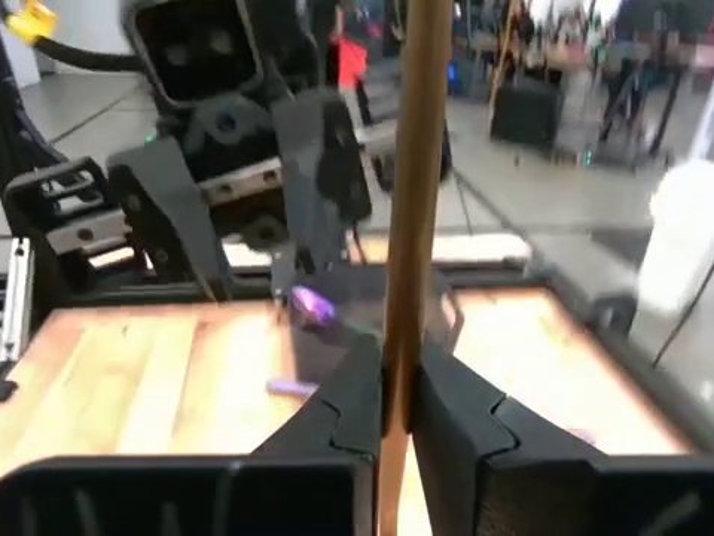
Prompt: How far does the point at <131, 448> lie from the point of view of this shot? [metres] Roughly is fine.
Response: 0.5

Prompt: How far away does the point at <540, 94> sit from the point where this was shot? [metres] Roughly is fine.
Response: 4.7

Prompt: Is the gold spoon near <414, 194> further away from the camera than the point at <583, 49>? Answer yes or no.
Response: No

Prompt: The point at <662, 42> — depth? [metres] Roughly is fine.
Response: 4.3

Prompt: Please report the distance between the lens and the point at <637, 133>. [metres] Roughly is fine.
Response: 4.8

